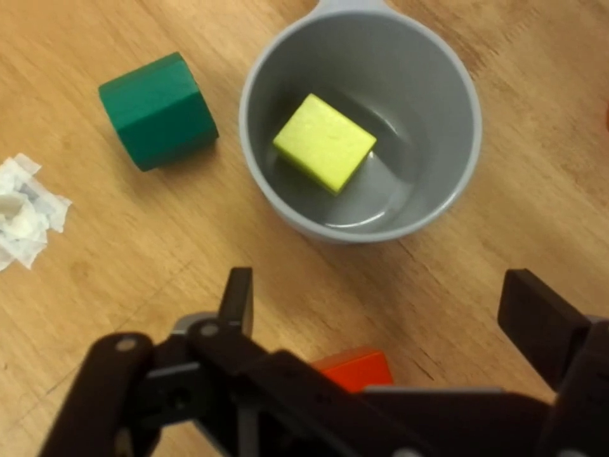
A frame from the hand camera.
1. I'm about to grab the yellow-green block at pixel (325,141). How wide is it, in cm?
About 3.4 cm across.
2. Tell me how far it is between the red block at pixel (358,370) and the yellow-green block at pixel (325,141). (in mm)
Just about 91 mm.
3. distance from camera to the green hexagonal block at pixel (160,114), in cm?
It's roughly 18.3 cm from the lens.
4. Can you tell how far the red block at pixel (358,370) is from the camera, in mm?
Its depth is about 177 mm.
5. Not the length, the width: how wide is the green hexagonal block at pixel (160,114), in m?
Looks like 0.036 m.
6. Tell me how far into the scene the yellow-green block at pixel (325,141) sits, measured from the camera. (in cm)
The camera is 18.8 cm from the yellow-green block at pixel (325,141).
